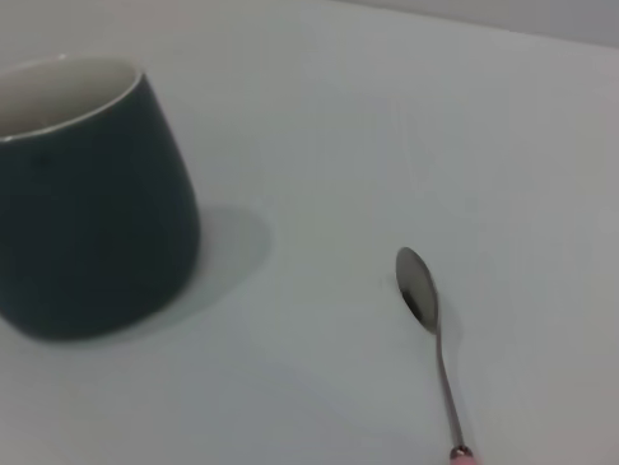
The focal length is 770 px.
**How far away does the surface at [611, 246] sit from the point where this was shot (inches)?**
11.9 in

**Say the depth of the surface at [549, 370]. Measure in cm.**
25.5 cm

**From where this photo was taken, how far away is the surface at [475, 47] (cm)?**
48.3 cm

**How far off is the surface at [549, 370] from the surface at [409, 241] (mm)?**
90 mm

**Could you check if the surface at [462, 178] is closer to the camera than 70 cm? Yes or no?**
yes

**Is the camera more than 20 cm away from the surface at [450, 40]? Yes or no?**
yes

